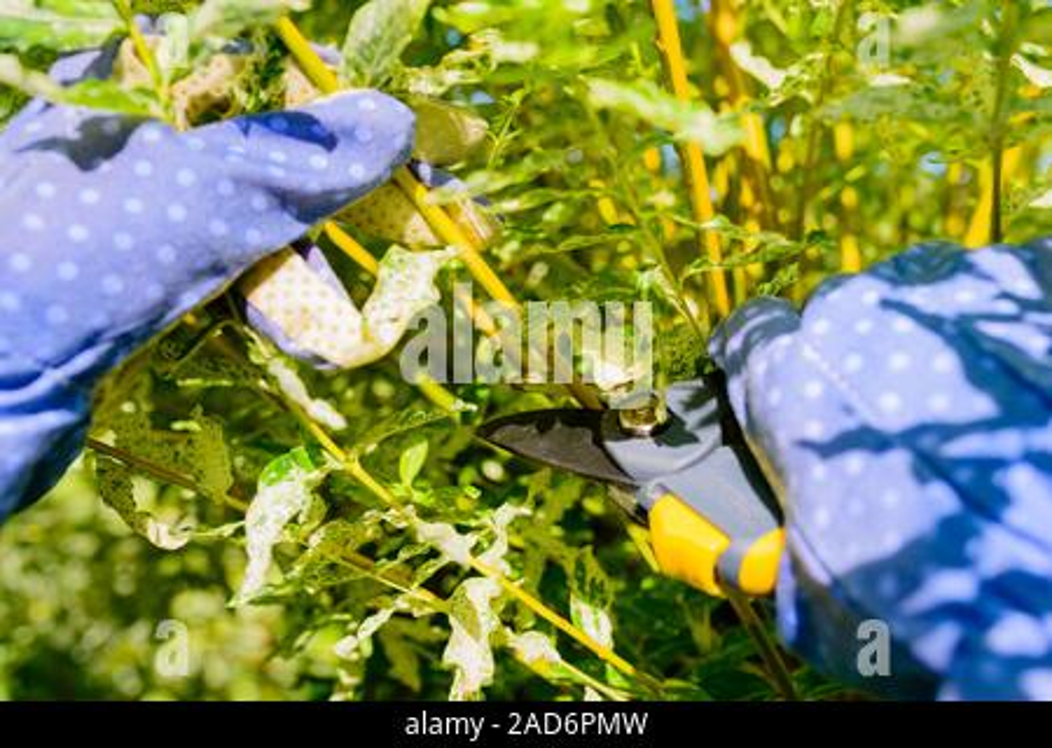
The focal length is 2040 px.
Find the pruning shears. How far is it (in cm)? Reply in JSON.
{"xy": [669, 480], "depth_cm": 63.6}
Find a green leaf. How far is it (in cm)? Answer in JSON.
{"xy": [274, 513], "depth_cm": 65.6}
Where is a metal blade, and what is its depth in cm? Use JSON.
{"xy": [559, 442], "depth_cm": 65.7}
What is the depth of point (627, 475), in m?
0.64
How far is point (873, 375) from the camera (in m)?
0.59
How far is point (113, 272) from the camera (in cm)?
58.8
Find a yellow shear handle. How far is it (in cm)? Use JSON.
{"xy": [707, 548], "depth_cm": 61.4}
